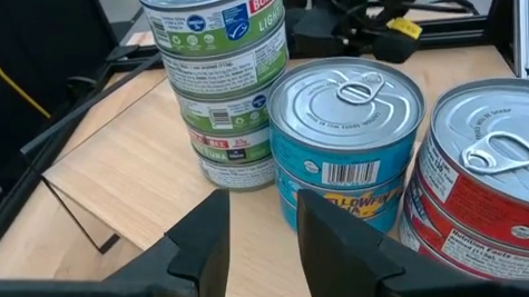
If every pixel's x were replaced by width minus x, which side would the blue-labelled salmon tin at pixel column 346, row 104 land on, right or left?
Left.
Does the blue-labelled salmon tin at pixel column 346, row 104 lie within pixel columns 0 to width / 2?
No.
